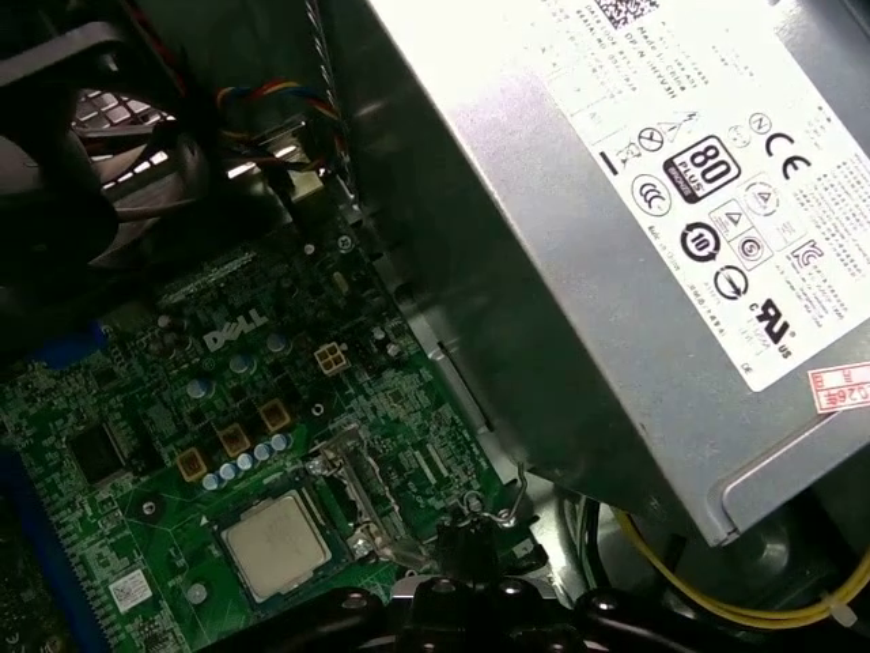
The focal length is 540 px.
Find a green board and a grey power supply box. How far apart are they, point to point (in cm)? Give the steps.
Green board: pixel (382, 456), depth ≈ 22.0 cm
Grey power supply box: pixel (615, 191), depth ≈ 9.0 cm
Gap in the image plane ≈ 9.0 cm
Depth gap = 22.0 - 9.0 = 13.0 cm
Straight-line distance = √(gap in the image plane² + depth gap²) = √(9.0² + 13.0²) = 15.8 cm
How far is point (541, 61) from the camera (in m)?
0.09
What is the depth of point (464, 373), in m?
0.23
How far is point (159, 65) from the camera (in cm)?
13.6
